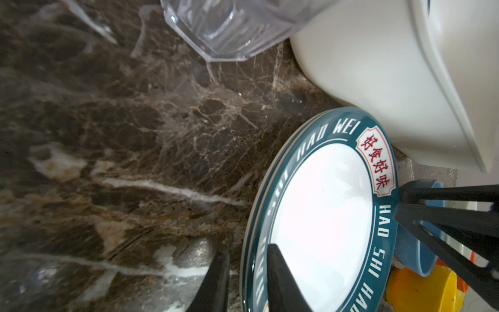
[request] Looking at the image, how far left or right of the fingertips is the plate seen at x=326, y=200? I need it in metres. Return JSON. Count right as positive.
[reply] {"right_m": 0.072}
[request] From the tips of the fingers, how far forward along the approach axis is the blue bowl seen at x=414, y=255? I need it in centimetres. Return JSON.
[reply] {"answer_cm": 6.8}
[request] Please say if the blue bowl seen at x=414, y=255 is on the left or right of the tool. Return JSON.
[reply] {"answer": "right"}
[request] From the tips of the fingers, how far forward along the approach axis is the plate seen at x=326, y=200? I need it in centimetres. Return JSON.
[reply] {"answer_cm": 6.0}
